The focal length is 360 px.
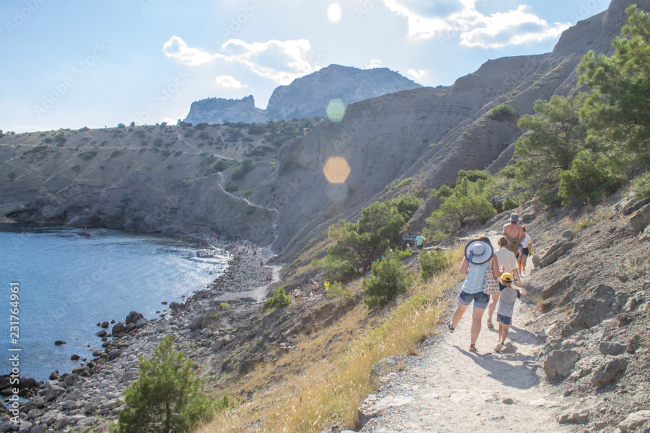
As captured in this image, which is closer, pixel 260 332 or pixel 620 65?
pixel 620 65

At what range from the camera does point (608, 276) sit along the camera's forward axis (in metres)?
5.62

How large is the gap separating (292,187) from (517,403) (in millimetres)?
59617

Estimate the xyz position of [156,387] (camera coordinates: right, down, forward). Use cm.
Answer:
(-432, 441, 935)

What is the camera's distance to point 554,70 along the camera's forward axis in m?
39.3

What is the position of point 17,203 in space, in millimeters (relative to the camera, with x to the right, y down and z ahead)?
(-62603, -2644, 74062)

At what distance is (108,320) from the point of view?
1143 inches

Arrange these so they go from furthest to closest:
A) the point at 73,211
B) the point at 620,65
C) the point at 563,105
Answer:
the point at 73,211, the point at 563,105, the point at 620,65

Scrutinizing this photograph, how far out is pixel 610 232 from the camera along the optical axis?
740 cm

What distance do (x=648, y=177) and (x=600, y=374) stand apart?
6195 millimetres

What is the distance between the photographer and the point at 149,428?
9258mm

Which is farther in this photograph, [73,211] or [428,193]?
[73,211]

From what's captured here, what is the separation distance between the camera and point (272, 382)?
40.8 feet

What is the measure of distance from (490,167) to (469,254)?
2893 centimetres

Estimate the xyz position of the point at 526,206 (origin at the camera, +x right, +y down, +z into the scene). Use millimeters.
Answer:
(8465, -410, 15320)

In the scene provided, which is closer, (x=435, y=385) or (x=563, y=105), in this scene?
(x=435, y=385)

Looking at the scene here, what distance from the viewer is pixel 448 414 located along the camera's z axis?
4125 millimetres

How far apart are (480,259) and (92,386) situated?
21646 mm

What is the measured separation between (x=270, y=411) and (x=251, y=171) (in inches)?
2830

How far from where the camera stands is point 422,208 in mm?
23672

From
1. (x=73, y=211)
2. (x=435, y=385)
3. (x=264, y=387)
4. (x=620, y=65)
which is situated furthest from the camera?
(x=73, y=211)

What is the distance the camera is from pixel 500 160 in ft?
104

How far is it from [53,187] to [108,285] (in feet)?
177
